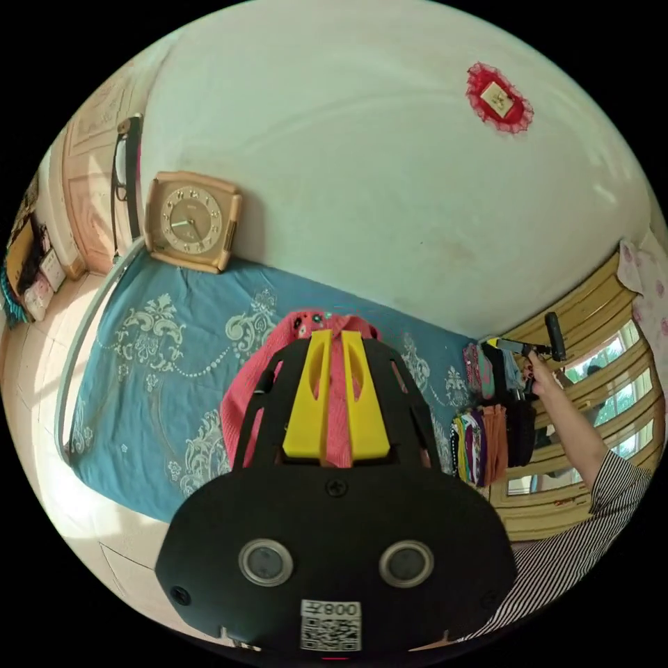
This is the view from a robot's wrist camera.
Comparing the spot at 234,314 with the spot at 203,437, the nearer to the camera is the spot at 203,437.
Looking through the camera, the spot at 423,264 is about 86.1 cm away.
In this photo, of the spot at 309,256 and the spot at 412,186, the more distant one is the spot at 309,256.
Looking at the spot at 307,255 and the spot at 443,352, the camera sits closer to the spot at 307,255.
